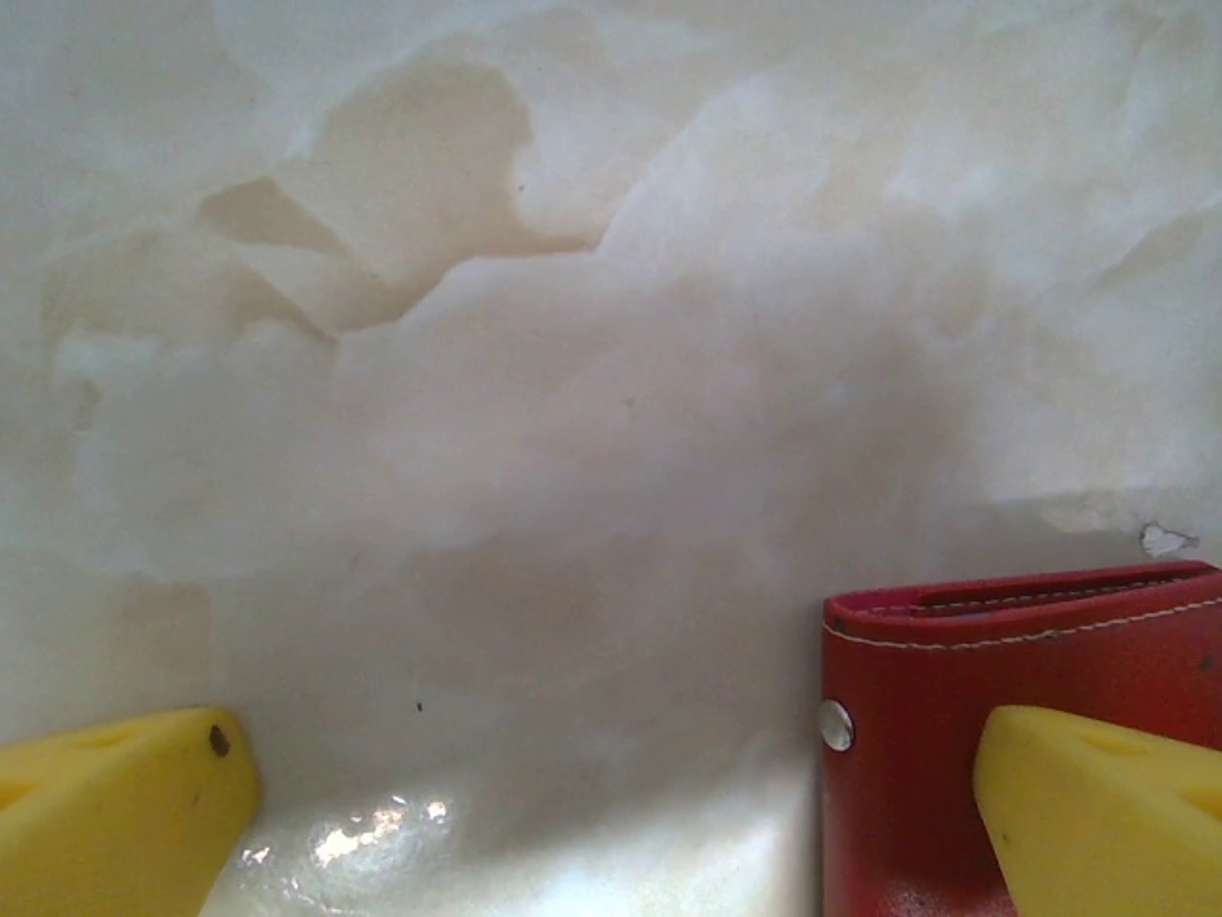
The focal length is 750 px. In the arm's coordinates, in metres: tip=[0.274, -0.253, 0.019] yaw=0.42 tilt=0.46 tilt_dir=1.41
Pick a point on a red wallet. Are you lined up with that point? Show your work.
Red wallet: pixel (1117, 648)
Spot straight below the gripper: (587, 712)
Error right in the image ≈ 0.066 m
Error up in the image ≈ 0.010 m
Image right, in the arm's axes = (cos(yaw), sin(yaw)) = (cos(0.42), sin(0.42)) = (0.913, 0.408)
Image up, in the arm's axes = (-sin(yaw), cos(yaw)) = (-0.408, 0.913)
Move = error right × image right + error up × image up = 0.066 × (0.913, 0.408) + 0.010 × (-0.408, 0.913) = (0.056, 0.036) m
Target = tip + move = (0.274, -0.253) + (0.056, 0.036) = (0.330, -0.217) m
Distance to move = √(0.056² + 0.036²) = 0.067 m
Lined up (within 0.02 m)? 0.067 ≥ 0.02, so no
